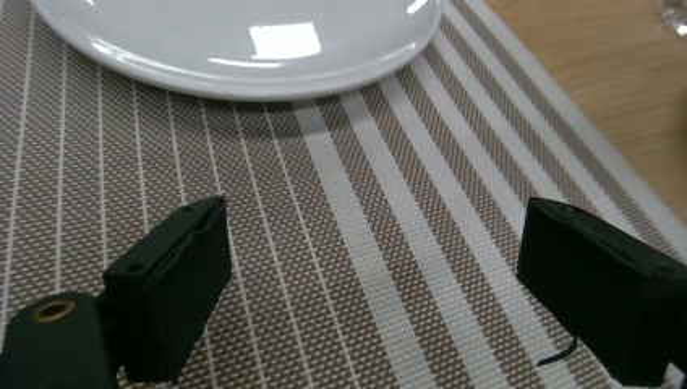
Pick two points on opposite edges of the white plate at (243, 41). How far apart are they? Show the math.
Physical span ≈ 14.1 cm
Edges: (76, 50), (422, 50)
Span in pixels = 422 - 76 = 346 px
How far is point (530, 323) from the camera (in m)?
0.122
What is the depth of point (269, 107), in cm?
15.5
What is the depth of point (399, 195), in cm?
14.1
